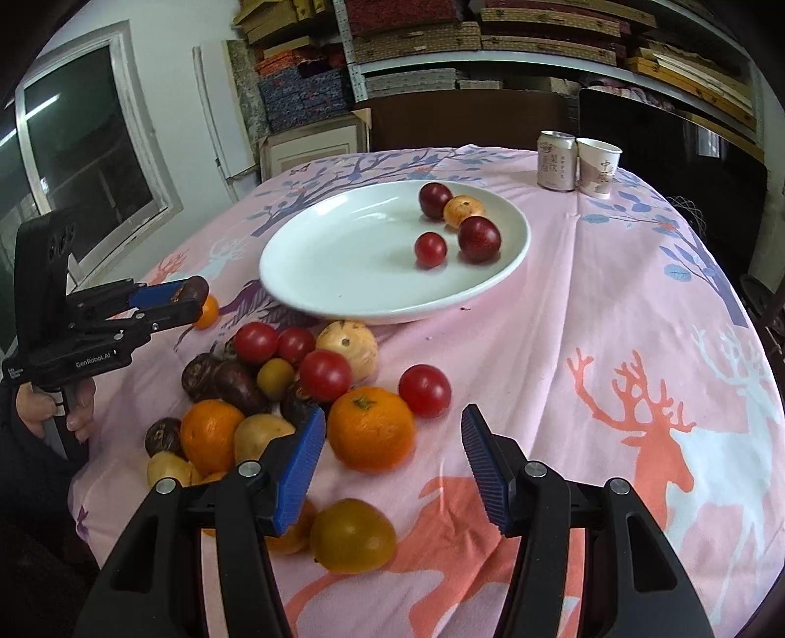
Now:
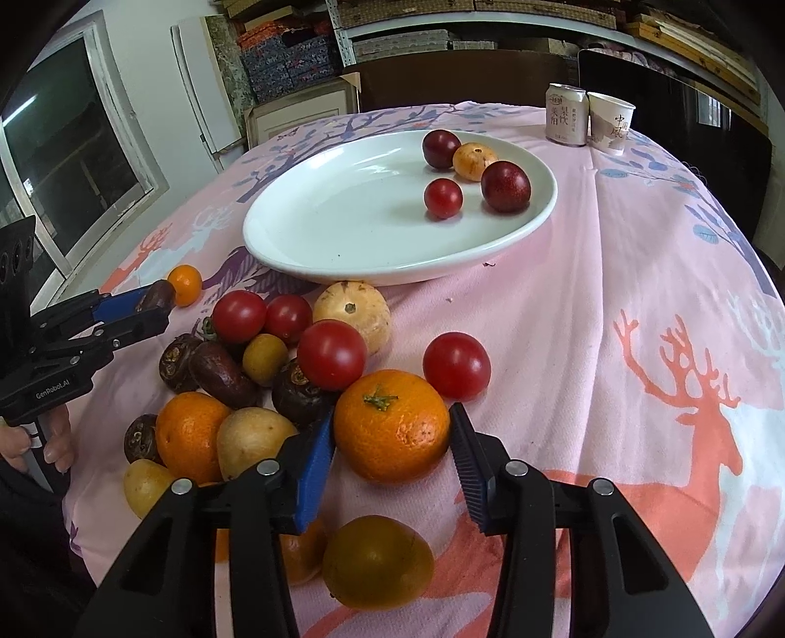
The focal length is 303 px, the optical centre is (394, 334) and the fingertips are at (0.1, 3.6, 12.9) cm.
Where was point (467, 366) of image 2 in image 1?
[432, 391]
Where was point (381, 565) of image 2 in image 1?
[358, 539]
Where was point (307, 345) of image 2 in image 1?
[306, 367]
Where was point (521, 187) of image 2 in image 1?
[492, 241]
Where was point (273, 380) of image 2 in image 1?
[281, 394]
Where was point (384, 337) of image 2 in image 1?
[371, 367]
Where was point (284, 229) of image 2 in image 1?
[293, 268]
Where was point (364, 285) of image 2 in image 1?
[357, 325]
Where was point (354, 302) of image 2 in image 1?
[349, 338]
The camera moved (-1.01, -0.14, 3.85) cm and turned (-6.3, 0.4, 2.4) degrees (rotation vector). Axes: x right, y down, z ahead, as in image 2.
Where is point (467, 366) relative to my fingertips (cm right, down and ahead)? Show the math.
In image 1: (432, 391)
Lens distortion: small
Corrected for the turn = (432, 391) rotated by (6.3, -0.4, -2.4) degrees = (431, 355)
Parallax in x = 431 - 467 = -36 px
Pixels from centre = 431 - 394 = 37 px
Depth = (focal length * move right - pixels from centre * move ahead) / parallax = (303 * (-1.01) - 37 * 3.85) / (-36) = (-306.03 - 142.45) / (-36) = -448.48 / (-36) = 12.5 cm
Right of the camera = (x - centre x) * depth / focal length = (467 - 394) * 12.5 / 303 = 3.0 cm
Down from the camera = (y - centre y) * depth / focal length = (366 - 334) * 12.5 / 303 = 1.3 cm
From the fingertips = (right, down, depth) - fingertips = (3.0, 1.3, 12.5) - (0.1, 3.6, 12.9) = (2.9, -2.3, -0.4) cm
Is that point where the fingertips would close? no
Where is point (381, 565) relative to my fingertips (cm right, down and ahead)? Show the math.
In image 1: (358, 539)
Lens distortion: too large to triangulate
Estimated depth ≈ 7.3 cm
Right of the camera ≈ -0.4 cm
Down from the camera ≈ 7.1 cm
From the fingertips = (right, down, depth) - fingertips = (-0.4, 7.1, 7.3) - (0.1, 3.6, 12.9) = (-0.5, 3.5, -5.6) cm
Is that point where the fingertips would close? no
